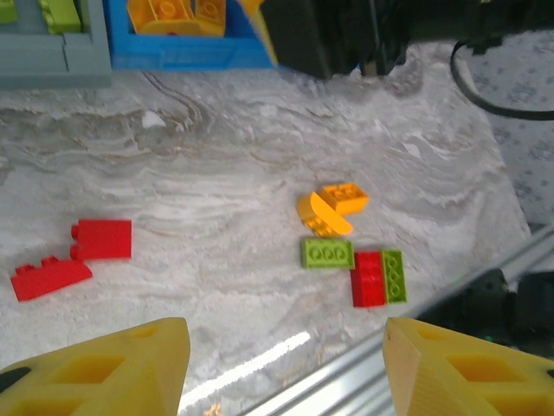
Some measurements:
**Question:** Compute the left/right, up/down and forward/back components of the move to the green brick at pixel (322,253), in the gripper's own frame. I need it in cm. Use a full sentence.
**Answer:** Move 4.1 cm to the right, 13.5 cm down and 24.9 cm forward.

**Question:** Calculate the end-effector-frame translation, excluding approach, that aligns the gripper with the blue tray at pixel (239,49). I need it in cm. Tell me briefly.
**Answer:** Just 4.6 cm to the left and 6.9 cm up.

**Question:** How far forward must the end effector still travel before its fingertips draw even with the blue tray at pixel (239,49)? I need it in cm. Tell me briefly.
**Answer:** 29.5 cm.

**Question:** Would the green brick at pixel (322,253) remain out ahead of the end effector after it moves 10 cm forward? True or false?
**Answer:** true

